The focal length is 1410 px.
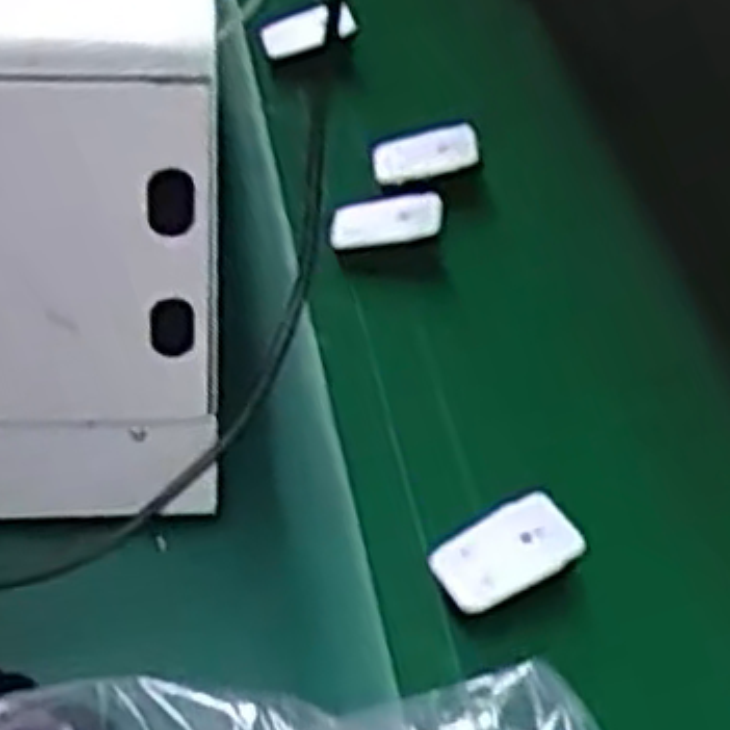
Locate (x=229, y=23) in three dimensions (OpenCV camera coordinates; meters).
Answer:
(-0.092, -0.228, 0.972)

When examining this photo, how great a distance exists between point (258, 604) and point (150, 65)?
298mm

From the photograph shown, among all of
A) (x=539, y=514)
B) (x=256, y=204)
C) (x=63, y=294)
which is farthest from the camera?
(x=256, y=204)

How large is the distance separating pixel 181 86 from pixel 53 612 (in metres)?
0.294

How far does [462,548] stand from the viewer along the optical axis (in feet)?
2.239

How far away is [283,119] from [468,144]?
20.5 cm

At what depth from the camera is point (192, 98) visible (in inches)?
21.75

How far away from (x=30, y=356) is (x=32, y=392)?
19 millimetres

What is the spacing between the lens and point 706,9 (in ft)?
5.120

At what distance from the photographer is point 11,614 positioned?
2.283ft

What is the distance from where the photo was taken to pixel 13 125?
55.2 cm

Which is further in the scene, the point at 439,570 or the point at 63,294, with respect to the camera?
the point at 439,570

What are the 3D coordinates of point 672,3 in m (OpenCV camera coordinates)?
(0.324, -0.380, 1.552)

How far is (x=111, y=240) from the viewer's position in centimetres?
59.2

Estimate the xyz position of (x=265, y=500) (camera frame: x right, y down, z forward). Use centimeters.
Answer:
(-4.9, 6.7, 69.2)

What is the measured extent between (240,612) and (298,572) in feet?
0.125

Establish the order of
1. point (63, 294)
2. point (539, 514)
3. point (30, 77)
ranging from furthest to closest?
1. point (539, 514)
2. point (63, 294)
3. point (30, 77)

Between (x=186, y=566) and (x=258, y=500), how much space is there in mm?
54

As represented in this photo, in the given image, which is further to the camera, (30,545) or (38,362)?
(30,545)

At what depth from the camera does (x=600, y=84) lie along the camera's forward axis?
164.8 cm

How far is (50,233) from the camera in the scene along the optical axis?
59.0 centimetres

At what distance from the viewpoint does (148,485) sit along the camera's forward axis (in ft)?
2.233
